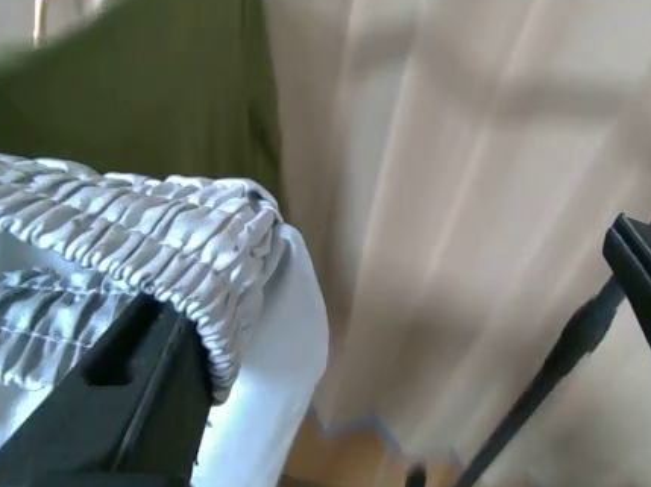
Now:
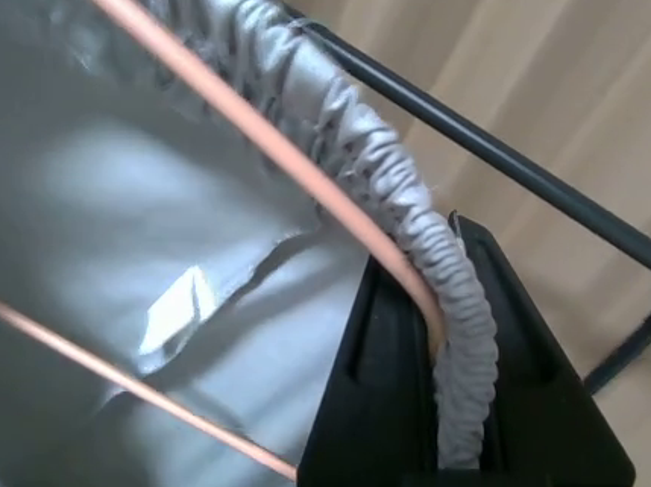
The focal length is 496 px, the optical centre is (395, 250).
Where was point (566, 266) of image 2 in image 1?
[602, 52]
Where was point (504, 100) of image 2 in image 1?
out of view
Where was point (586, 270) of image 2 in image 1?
[629, 49]
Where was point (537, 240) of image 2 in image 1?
[557, 28]
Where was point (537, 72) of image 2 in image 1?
out of view
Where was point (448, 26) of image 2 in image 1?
out of view
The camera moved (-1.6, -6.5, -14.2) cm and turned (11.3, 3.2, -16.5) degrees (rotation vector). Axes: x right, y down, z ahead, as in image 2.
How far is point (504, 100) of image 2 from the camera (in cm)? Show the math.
In image 1: out of view, so can't triangulate
Depth by eye ≈ 64.3 cm
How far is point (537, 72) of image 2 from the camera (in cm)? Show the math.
In image 1: out of view, so can't triangulate
Depth by eye ≈ 61.1 cm
